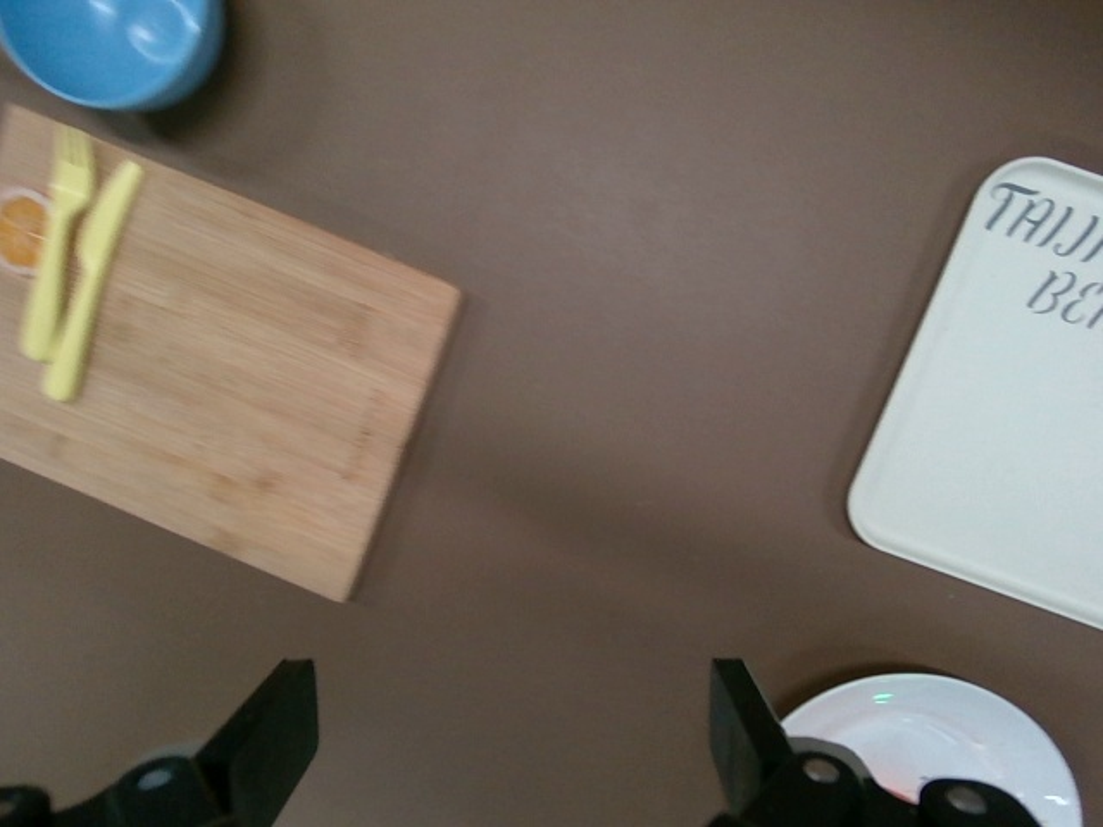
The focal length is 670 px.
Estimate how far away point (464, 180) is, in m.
0.444
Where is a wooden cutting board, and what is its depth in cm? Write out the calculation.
Pixel: (266, 352)
Opposite edges: (141, 515), (269, 208)
Apparent span = sqrt((269 - 141)**2 + (515 - 208)**2) = 333 px
True span ~ 23.7 cm
Distance from the camera = focal length * true span / apparent span = 670 * 23.7 / 333 = 47.7 cm
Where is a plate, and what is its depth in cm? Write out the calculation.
Pixel: (917, 727)
Opposite edges: (789, 714), (1066, 764)
Apparent span = sqrt((1066 - 789)**2 + (764 - 714)**2) = 281 px
True span ~ 17.9 cm
Distance from the camera = focal length * true span / apparent span = 670 * 17.9 / 281 = 42.7 cm
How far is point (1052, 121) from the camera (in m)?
0.416
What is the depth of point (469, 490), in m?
0.469
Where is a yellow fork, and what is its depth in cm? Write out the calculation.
Pixel: (74, 164)
Opposite edges: (40, 361), (79, 132)
Apparent span = sqrt((79 - 40)**2 + (361 - 132)**2) = 232 px
True span ~ 15.8 cm
Distance from the camera = focal length * true span / apparent span = 670 * 15.8 / 232 = 45.6 cm
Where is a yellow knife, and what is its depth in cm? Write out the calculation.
Pixel: (100, 231)
Opposite edges: (54, 399), (123, 162)
Apparent span = sqrt((123 - 54)**2 + (399 - 162)**2) = 247 px
True span ~ 17.0 cm
Distance from the camera = focal length * true span / apparent span = 670 * 17.0 / 247 = 46.1 cm
